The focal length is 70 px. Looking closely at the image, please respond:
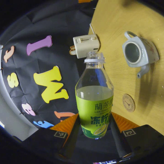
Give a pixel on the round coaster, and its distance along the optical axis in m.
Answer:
(128,103), 0.242 m

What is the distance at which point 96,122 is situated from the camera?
9.5cm

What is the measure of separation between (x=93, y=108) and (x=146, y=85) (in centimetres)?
16.4

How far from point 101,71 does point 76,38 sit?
385mm

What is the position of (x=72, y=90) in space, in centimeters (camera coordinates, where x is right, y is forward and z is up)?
(-8.6, 64.4, -8.3)

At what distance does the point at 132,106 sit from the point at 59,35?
831 mm

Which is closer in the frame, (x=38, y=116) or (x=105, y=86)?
(x=105, y=86)

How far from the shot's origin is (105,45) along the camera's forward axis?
30.9 cm

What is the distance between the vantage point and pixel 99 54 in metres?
0.095

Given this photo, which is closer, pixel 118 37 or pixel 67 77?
pixel 118 37

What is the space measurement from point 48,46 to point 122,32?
66.0 cm

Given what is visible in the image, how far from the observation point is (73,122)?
10.2 centimetres

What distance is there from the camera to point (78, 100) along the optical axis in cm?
10.1

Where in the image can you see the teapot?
[140,54]

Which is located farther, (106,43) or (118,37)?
(106,43)

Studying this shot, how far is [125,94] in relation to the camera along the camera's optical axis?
262mm

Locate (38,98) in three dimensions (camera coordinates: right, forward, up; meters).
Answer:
(-0.493, 0.689, -0.196)

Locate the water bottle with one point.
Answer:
[94,95]

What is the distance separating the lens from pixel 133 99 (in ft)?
0.681

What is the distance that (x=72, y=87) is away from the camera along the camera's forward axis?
0.639 m
